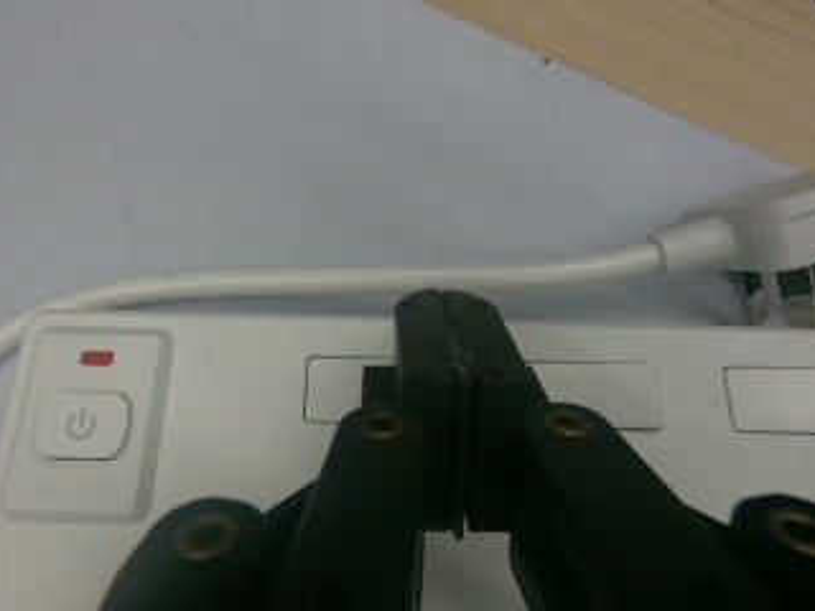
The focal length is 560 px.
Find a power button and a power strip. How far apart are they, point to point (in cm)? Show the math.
Power button: pixel (82, 423), depth ≈ 11.1 cm
Power strip: pixel (177, 408), depth ≈ 11.4 cm
Gap across the image ≈ 1.8 cm
Depth gap = 11.4 - 11.1 = 0.3 cm
Distance = √(gap across the image² + depth gap²) = √(1.8² + 0.3²) = 1.8 cm
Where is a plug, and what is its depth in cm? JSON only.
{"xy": [813, 215], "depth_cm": 11.8}
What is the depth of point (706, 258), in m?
0.13
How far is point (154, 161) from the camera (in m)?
0.16
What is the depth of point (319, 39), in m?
0.18
